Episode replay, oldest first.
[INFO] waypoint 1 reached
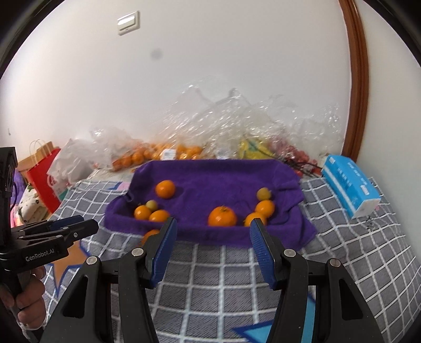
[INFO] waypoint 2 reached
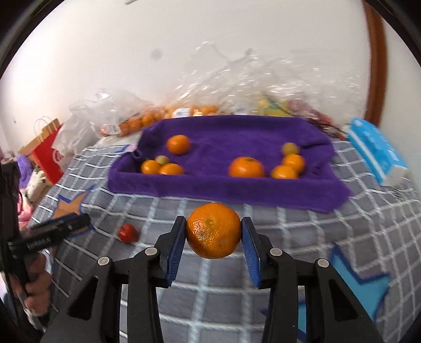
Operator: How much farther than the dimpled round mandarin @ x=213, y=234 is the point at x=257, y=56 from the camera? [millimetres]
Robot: 246
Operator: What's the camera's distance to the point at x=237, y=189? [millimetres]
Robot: 195
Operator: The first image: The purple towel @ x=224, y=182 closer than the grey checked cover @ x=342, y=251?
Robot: No
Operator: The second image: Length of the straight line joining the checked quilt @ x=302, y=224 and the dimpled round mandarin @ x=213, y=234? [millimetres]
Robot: 126
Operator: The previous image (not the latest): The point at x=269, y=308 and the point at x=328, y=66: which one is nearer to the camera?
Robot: point at x=269, y=308
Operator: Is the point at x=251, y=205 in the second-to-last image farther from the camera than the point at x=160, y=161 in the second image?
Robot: Yes
